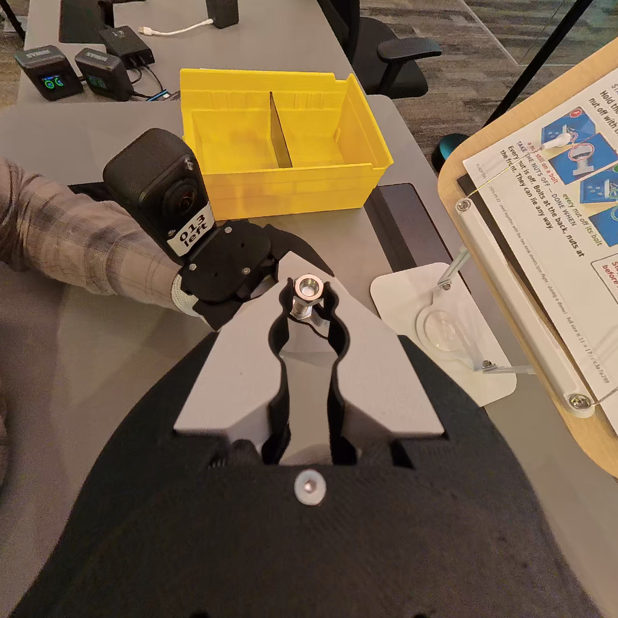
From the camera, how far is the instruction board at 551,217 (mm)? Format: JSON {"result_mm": 229}
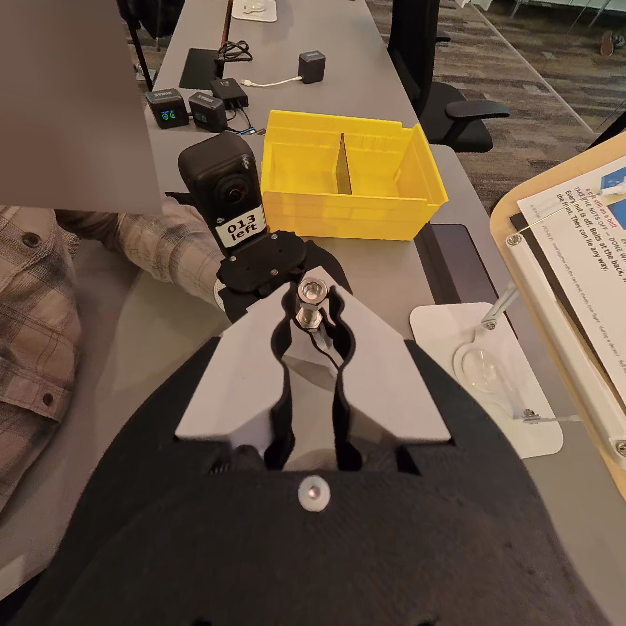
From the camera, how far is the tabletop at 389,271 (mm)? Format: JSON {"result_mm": 460}
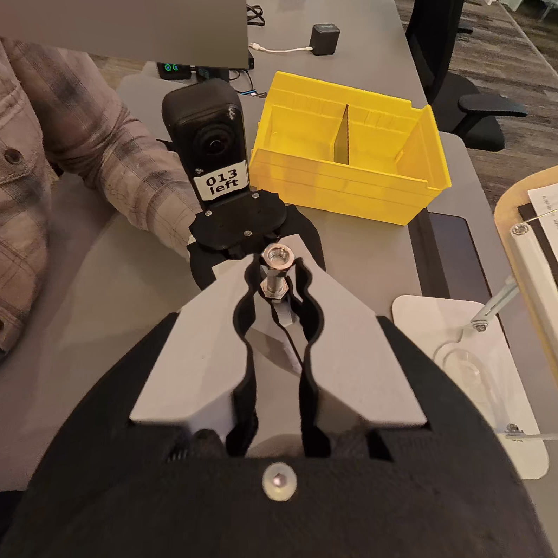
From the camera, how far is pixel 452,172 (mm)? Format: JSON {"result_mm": 601}
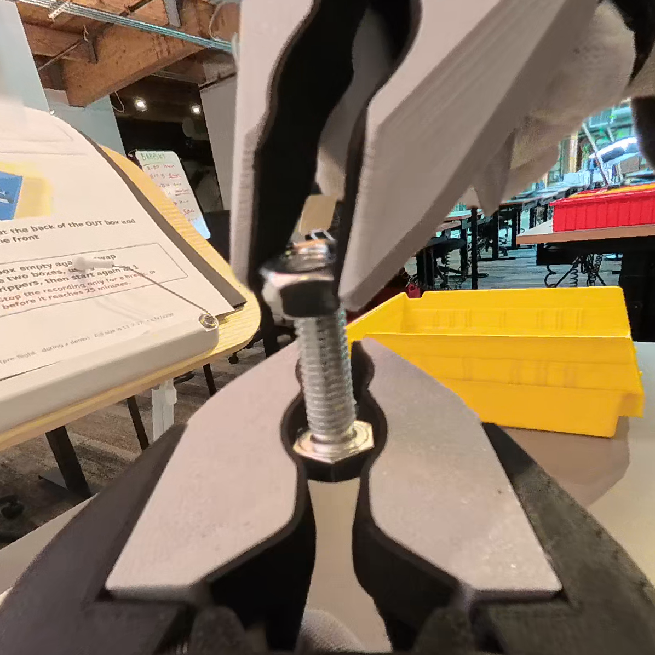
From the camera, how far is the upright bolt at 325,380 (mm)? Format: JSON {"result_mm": 81}
